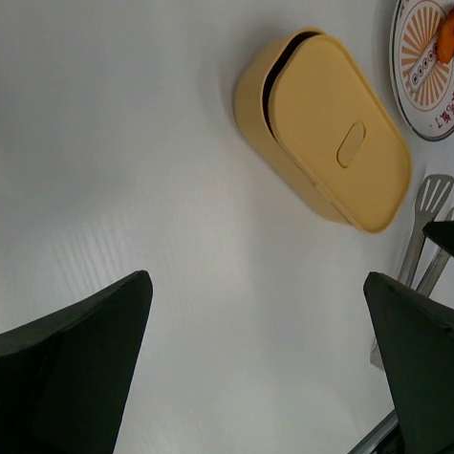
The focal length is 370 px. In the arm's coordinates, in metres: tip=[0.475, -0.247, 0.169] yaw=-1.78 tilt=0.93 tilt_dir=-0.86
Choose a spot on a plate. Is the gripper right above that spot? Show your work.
Plate: pixel (426, 86)
Where the gripper would land: (125, 228)
Error right in the image ≈ 0.372 m
Error up in the image ≈ 0.148 m
Image right, in the arm's axes = (cos(yaw), sin(yaw)) = (cos(-1.78), sin(-1.78)) = (-0.208, -0.978)
Image up, in the arm's axes = (-sin(yaw), cos(yaw)) = (0.978, -0.208)
Move = error right · image right + error up · image up = 0.372 · (-0.208, -0.978) + 0.148 · (0.978, -0.208) = (0.067, -0.395) m
New position = tip + move = (0.475, -0.247) + (0.067, -0.395) = (0.542, -0.642) m
Distance to move = √(0.067² + (-0.395)²) = 0.401 m
Lined up (within 0.02 m)? 0.401 ≥ 0.02, so no
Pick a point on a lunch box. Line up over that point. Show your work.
Lunch box: pixel (326, 143)
Where the gripper would land: (125, 228)
Error right in the image ≈ 0.151 m
Error up in the image ≈ 0.065 m
Image right, in the arm's axes = (cos(yaw), sin(yaw)) = (cos(-1.78), sin(-1.78)) = (-0.208, -0.978)
Image up, in the arm's axes = (-sin(yaw), cos(yaw)) = (0.978, -0.208)
Move = error right · image right + error up · image up = 0.151 · (-0.208, -0.978) + 0.065 · (0.978, -0.208) = (0.032, -0.161) m
New position = tip + move = (0.475, -0.247) + (0.032, -0.161) = (0.507, -0.408) m
Distance to move = √(0.032² + (-0.161)²) = 0.164 m
Lined up before moving (within 0.02 m)? 0.164 ≥ 0.02, so no
